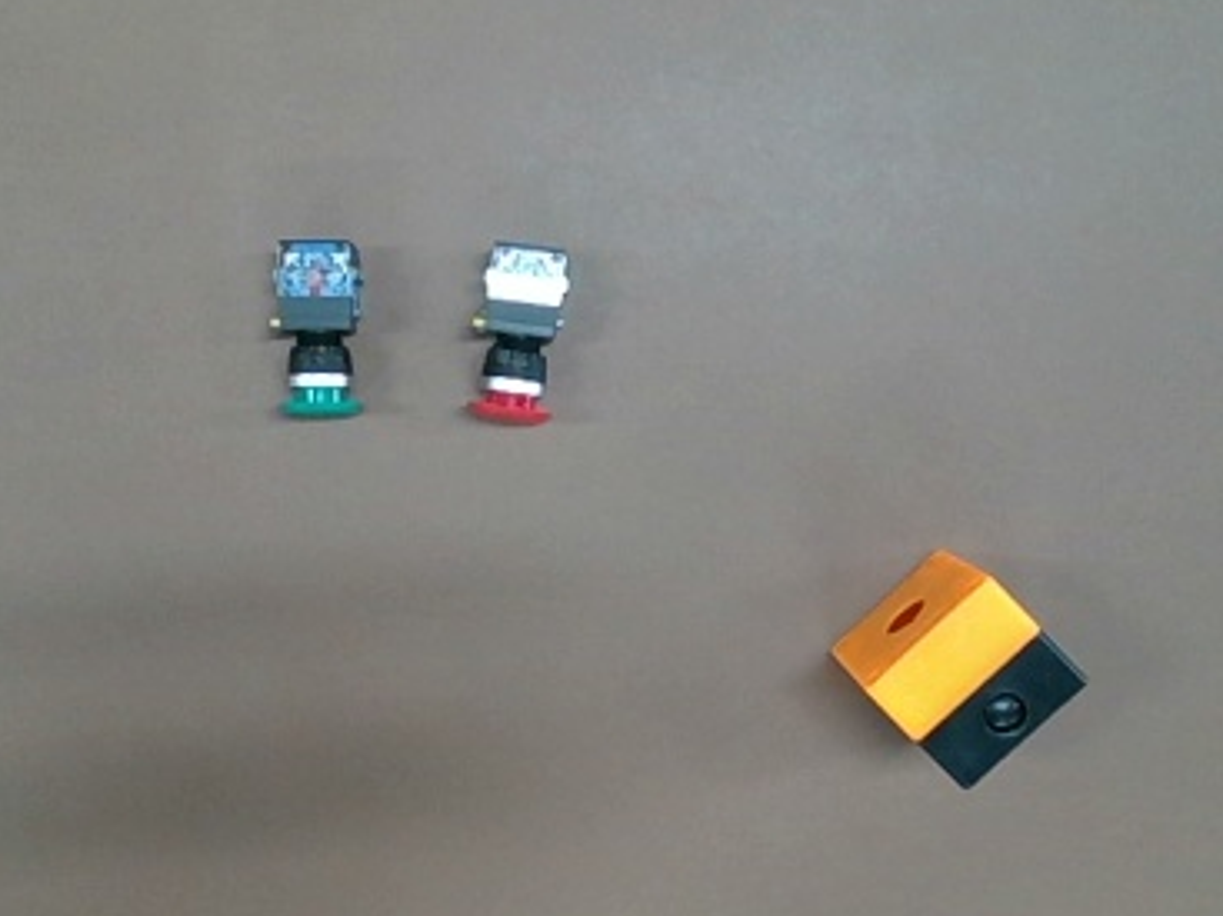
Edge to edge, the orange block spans 7 centimeters.
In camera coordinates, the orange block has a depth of 54 centimeters.
